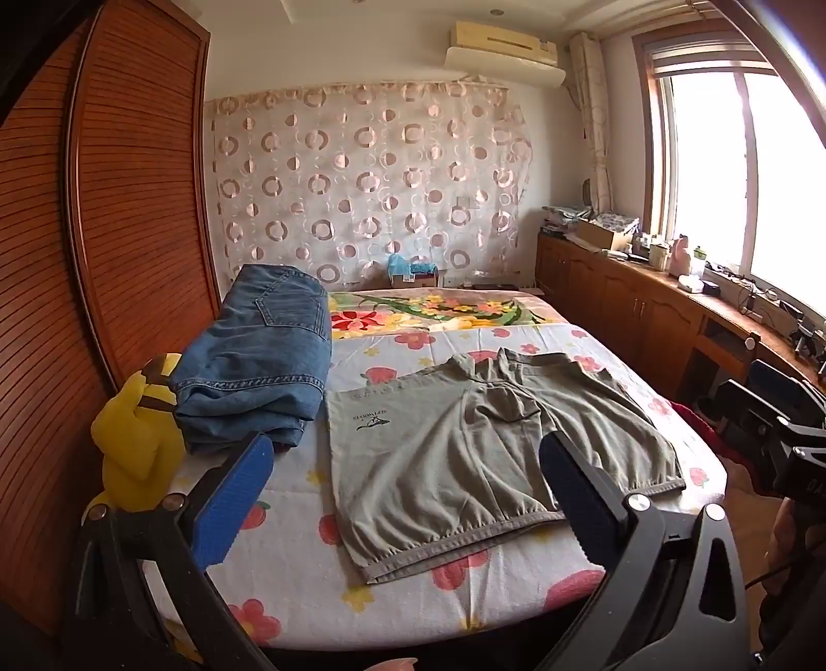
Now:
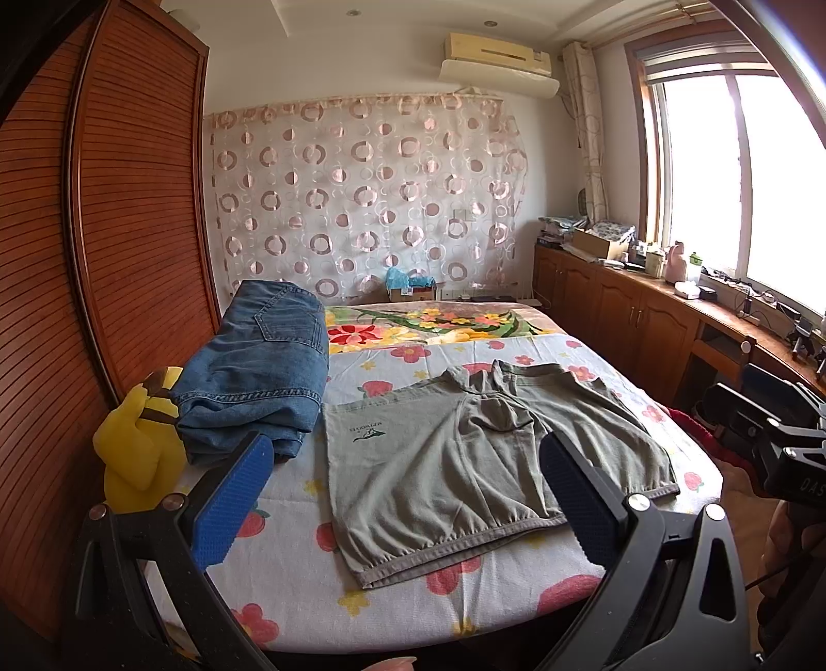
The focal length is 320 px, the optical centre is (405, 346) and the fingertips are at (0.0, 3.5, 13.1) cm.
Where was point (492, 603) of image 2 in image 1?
[500, 598]
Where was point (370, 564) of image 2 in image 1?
[375, 558]
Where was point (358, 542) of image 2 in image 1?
[362, 535]
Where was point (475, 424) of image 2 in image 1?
[482, 413]
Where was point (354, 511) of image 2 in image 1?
[358, 503]
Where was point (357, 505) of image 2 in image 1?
[361, 496]
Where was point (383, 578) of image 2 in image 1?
[388, 573]
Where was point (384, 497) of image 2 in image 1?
[389, 488]
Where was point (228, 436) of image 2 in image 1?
[228, 425]
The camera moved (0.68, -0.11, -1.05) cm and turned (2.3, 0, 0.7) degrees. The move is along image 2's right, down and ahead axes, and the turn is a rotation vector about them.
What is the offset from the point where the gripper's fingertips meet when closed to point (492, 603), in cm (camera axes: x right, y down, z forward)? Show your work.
Same point in image 1: (500, 598)
Lens distortion: too large to triangulate
Depth by eye ≈ 18.5 cm
Right of the camera ≈ 6.9 cm
Down from the camera ≈ 20.4 cm
From the fingertips = (right, down, depth) - fingertips = (6.9, 20.4, 18.5) - (0.0, 3.5, 13.1) = (6.9, 16.9, 5.4) cm
Would the fingertips close on that exact spot? no
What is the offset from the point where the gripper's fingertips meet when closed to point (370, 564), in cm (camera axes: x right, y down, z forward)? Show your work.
Same point in image 1: (375, 558)
Lens distortion: too large to triangulate
Depth by eye ≈ 22.1 cm
Right of the camera ≈ -2.9 cm
Down from the camera ≈ 18.2 cm
From the fingertips = (right, down, depth) - fingertips = (-2.9, 18.2, 22.1) - (0.0, 3.5, 13.1) = (-2.9, 14.7, 9.0) cm
Would the fingertips close on that exact spot? no
